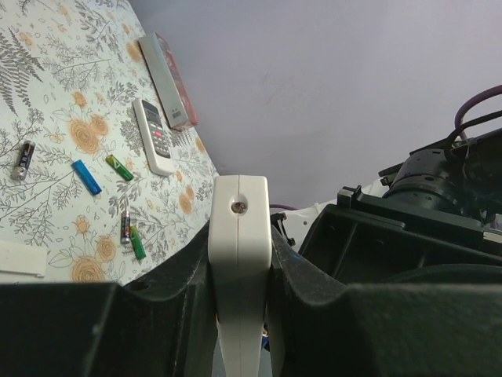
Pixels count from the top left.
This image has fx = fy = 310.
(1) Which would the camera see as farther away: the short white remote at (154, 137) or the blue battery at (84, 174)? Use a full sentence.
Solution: Seen from the camera, of the short white remote at (154, 137) and the blue battery at (84, 174) the further one is the short white remote.
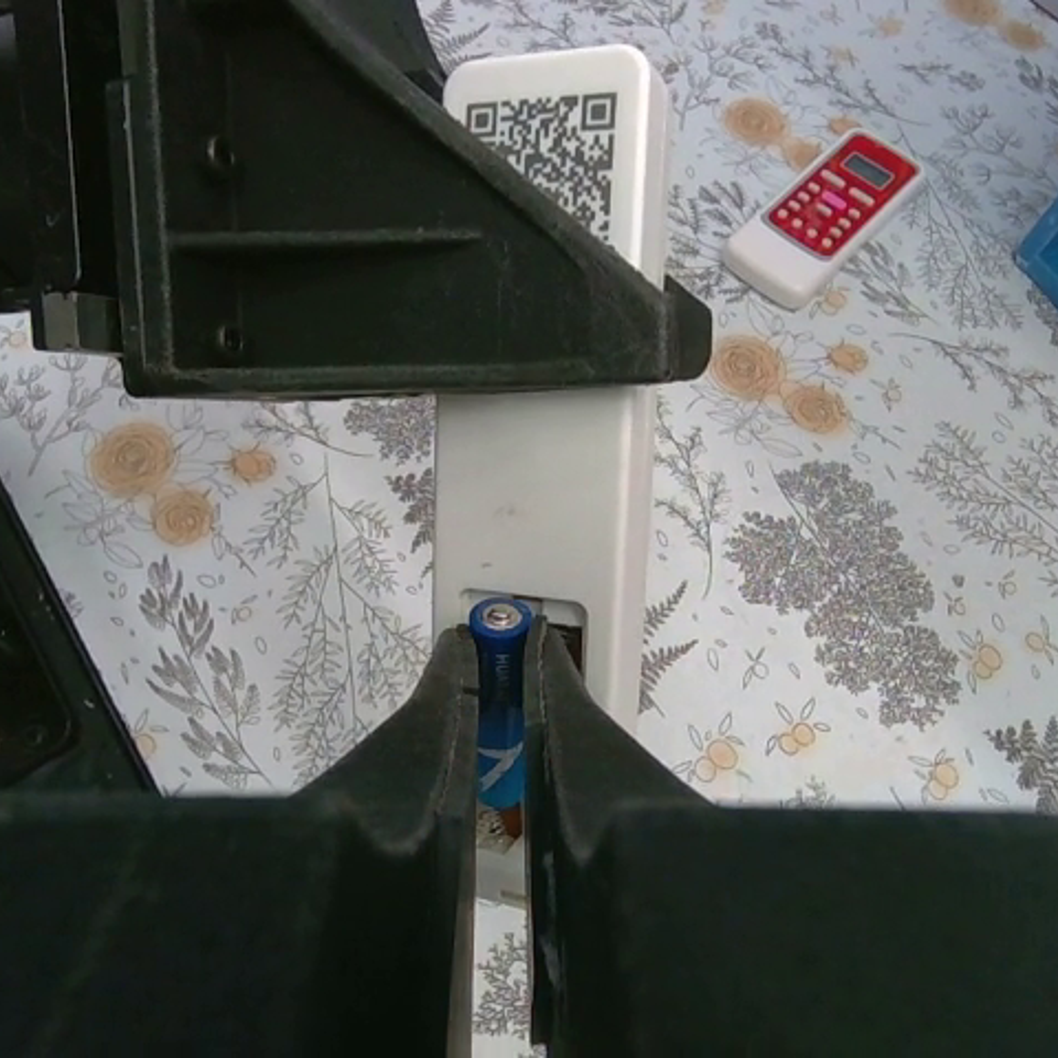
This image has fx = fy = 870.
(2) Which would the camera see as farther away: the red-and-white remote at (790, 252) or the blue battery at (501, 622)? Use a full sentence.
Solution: Seen from the camera, of the red-and-white remote at (790, 252) and the blue battery at (501, 622) the further one is the red-and-white remote.
